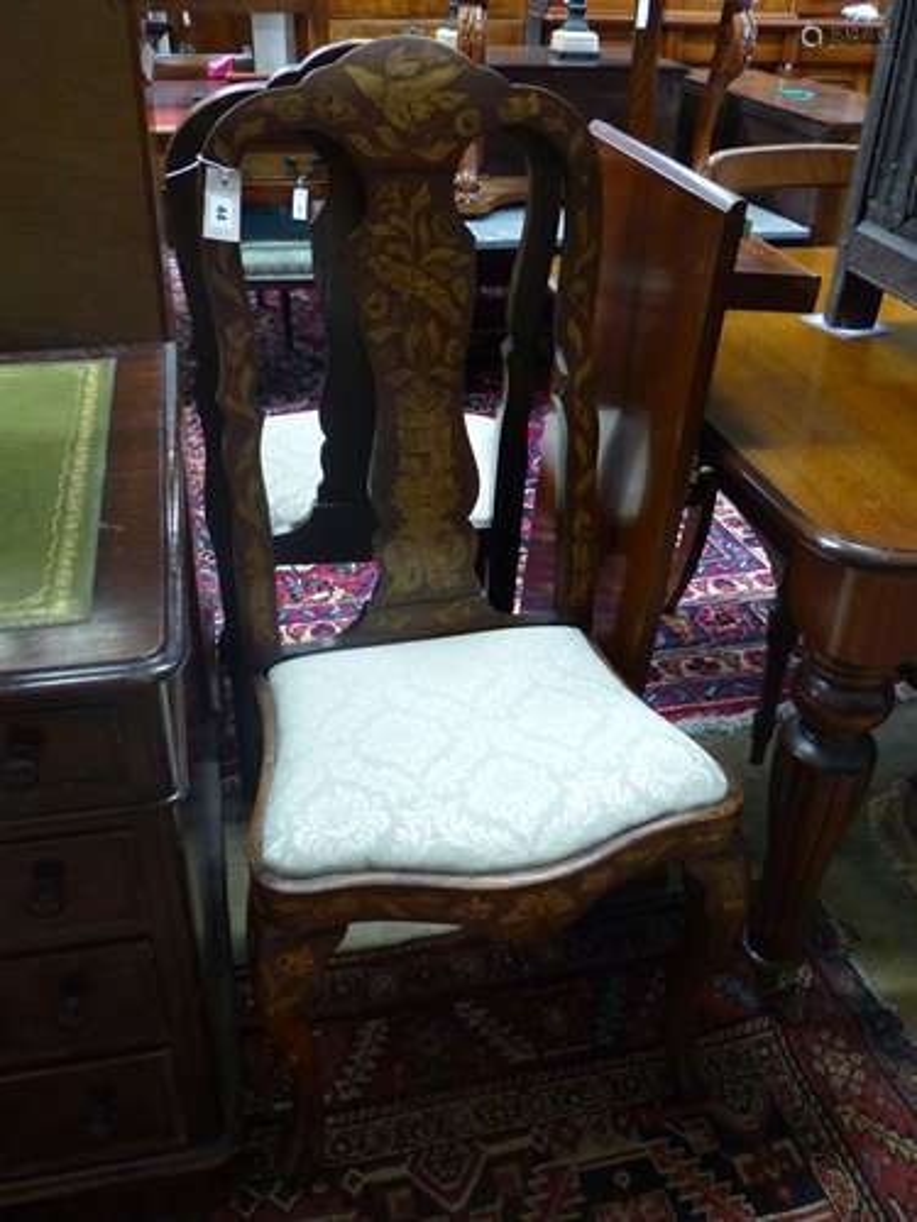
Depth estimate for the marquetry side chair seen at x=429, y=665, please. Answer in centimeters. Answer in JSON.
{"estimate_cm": 191.8}

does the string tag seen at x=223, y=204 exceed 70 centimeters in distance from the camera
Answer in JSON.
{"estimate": true}

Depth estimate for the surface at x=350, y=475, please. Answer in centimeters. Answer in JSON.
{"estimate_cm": 207.2}

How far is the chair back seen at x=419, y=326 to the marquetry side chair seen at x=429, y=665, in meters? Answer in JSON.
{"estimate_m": 0.383}

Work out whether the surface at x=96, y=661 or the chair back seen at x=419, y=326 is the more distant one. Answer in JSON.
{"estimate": "chair back seen at x=419, y=326"}

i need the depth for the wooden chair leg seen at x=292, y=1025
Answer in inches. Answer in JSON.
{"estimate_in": 68.1}

